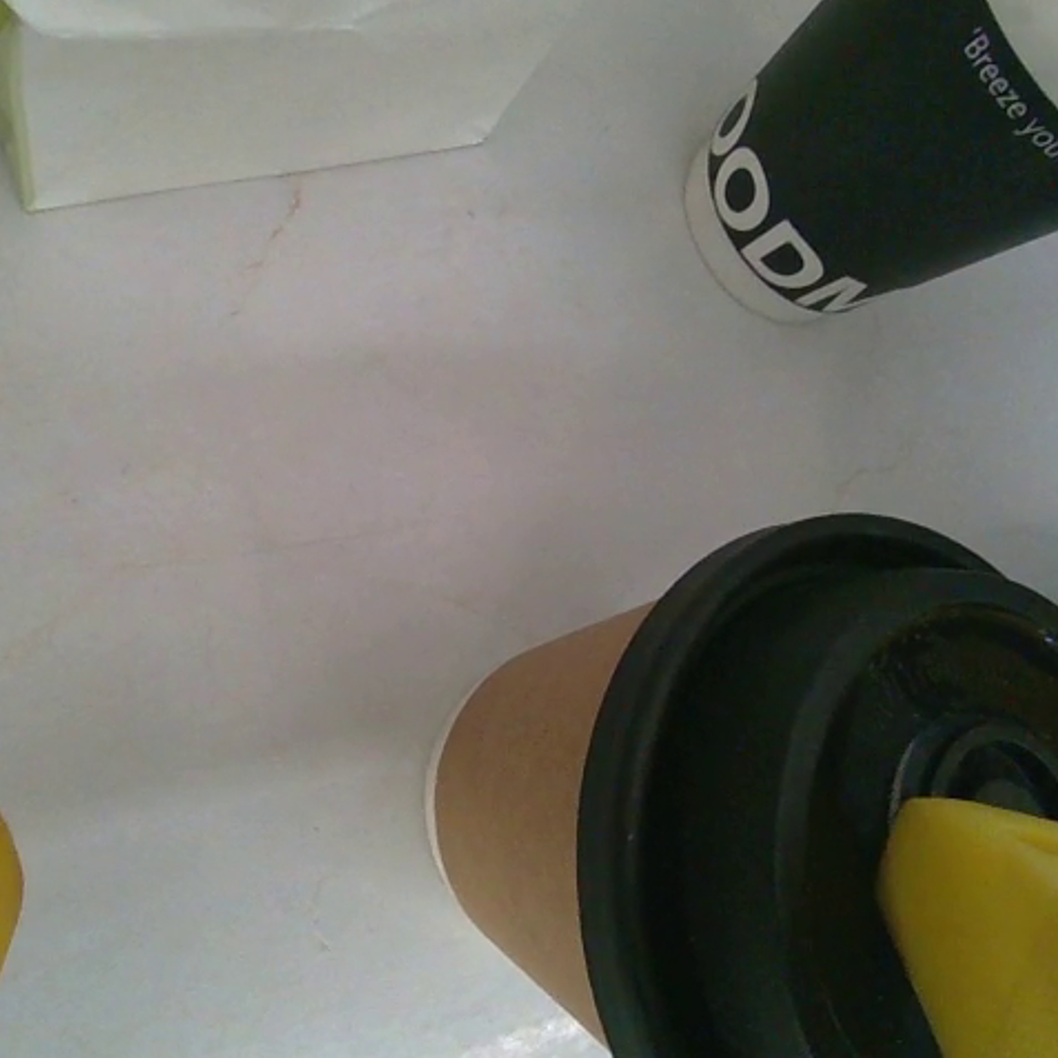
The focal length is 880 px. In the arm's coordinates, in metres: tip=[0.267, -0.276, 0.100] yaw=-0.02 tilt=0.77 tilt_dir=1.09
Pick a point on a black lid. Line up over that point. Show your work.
Black lid: at (841, 668)
Where the gripper would land: (278, 796)
Gap right in the image ≈ 0.037 m
Gap up in the image ≈ 0.018 m
Image right, in the arm's axes = (cos(yaw), sin(yaw)) = (cos(-0.02), sin(-0.02)) = (1.000, -0.020)
Image up, in the arm's axes = (-sin(yaw), cos(yaw)) = (0.020, 1.000)
Move = gap right × image right + gap up × image up = 0.037 × (1.000, -0.020) + 0.018 × (0.020, 1.000) = (0.037, 0.017) m
Goal = tip + move = (0.267, -0.276) + (0.037, 0.017) = (0.304, -0.259) m
Distance to move = √(0.037² + 0.017²) = 0.041 m
Lined up before the move (within 0.02 m)? 0.041 ≥ 0.02, so no
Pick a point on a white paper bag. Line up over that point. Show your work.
White paper bag: at (127, 94)
Where the gripper would land: (278, 796)
Gap right in the image ≈ -0.038 m
Gap up in the image ≈ 0.116 m
Image right, in the arm's axes = (cos(yaw), sin(yaw)) = (cos(-0.02), sin(-0.02)) = (1.000, -0.020)
Image up, in the arm's axes = (-sin(yaw), cos(yaw)) = (0.020, 1.000)
Move = gap right × image right + gap up × image up = -0.038 × (1.000, -0.020) + 0.116 × (0.020, 1.000) = (-0.036, 0.117) m
Goal = tip + move = (0.267, -0.276) + (-0.036, 0.117) = (0.231, -0.159) m
Distance to move = √((-0.036)² + 0.117²) = 0.122 m
Lined up before the move (within 0.02 m)? 0.122 ≥ 0.02, so no
